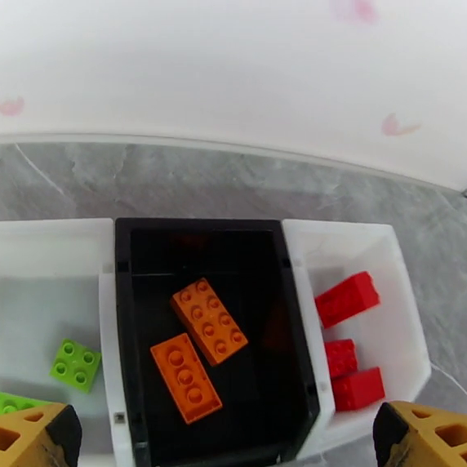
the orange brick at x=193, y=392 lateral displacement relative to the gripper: left: 3.0 cm
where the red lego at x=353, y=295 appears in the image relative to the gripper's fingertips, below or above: above
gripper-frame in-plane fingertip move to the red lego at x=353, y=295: right: 10.2 cm and down: 6.8 cm
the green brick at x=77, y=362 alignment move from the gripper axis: left: 11.2 cm and down: 8.3 cm
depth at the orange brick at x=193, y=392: 24.6 cm
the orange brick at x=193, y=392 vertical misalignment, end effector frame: down: 11.9 cm
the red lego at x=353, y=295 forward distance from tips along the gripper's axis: 16.8 cm
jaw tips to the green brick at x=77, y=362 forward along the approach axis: 10.3 cm
